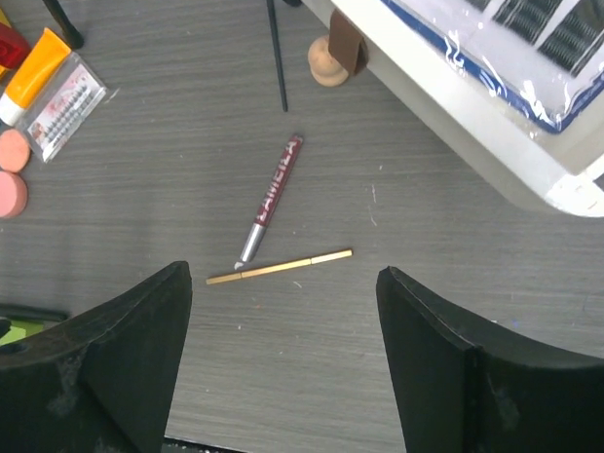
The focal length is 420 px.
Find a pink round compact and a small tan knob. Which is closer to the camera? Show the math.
Pink round compact: at (2, 190), depth ≈ 49.4 cm
Small tan knob: at (328, 73), depth ≈ 37.3 cm
Comparison: 37.3 < 49.4
Closer: small tan knob
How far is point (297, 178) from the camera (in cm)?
41.4
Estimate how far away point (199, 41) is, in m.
0.443
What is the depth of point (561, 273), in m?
0.352
